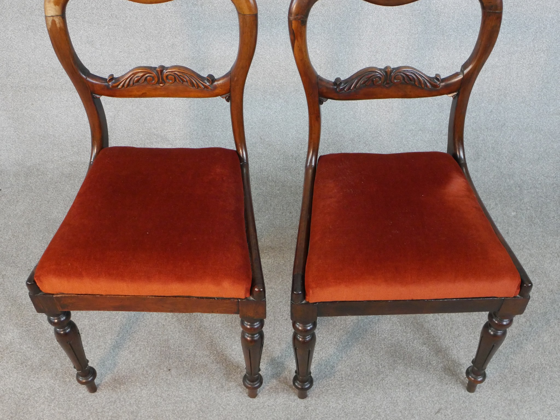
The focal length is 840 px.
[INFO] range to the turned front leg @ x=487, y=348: 1.71m.
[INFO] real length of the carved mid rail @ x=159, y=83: 0.30m.
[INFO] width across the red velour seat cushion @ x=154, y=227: 0.40m.
